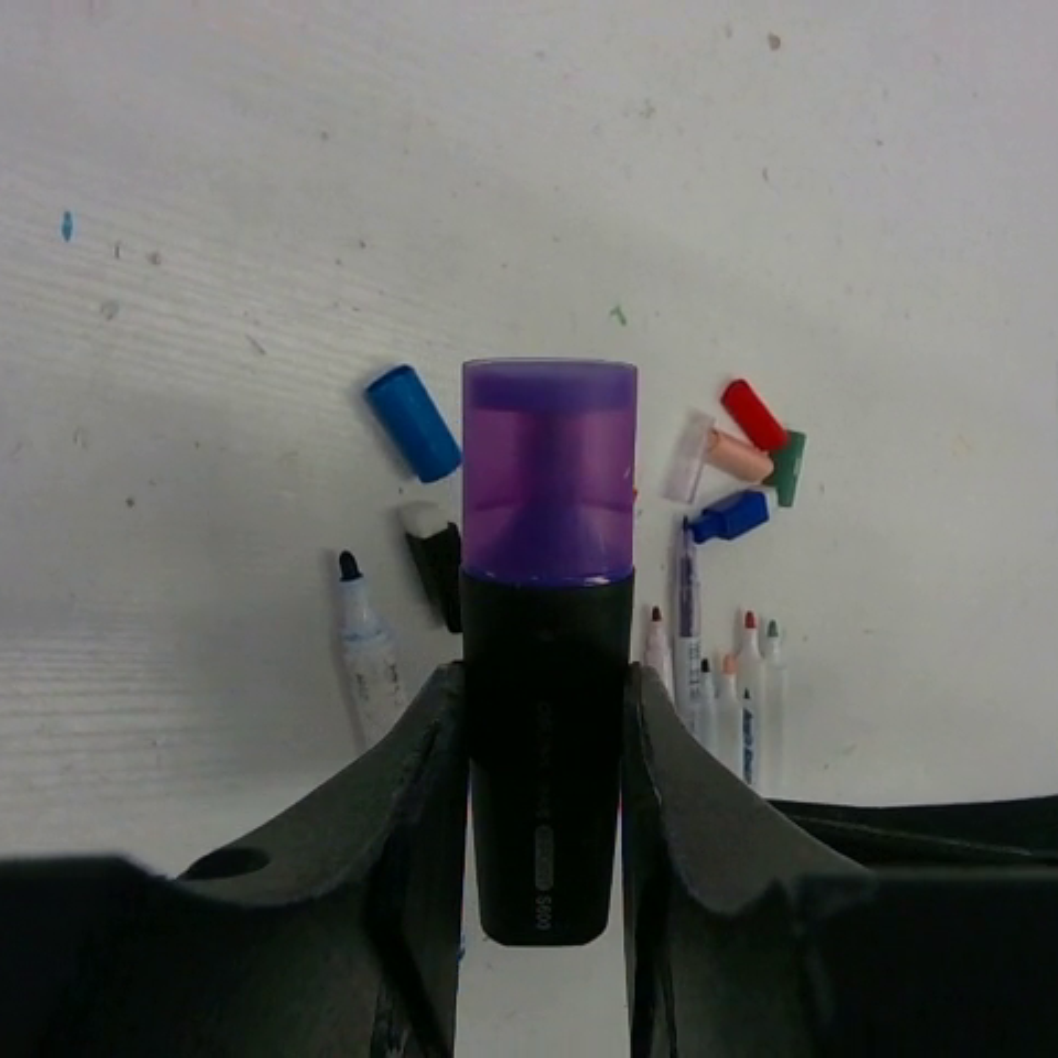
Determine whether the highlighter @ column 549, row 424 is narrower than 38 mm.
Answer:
yes
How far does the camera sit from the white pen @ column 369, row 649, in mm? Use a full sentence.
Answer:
Along the camera's viewing axis, the white pen @ column 369, row 649 is 241 mm out.
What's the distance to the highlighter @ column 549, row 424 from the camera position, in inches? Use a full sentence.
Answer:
Along the camera's viewing axis, the highlighter @ column 549, row 424 is 4.7 in out.
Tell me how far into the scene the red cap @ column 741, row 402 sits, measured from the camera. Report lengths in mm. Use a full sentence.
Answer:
From the lens, the red cap @ column 741, row 402 is about 323 mm away.
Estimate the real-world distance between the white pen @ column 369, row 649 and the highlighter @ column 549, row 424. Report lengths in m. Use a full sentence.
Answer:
The straight-line distance between the white pen @ column 369, row 649 and the highlighter @ column 549, row 424 is 0.143 m.
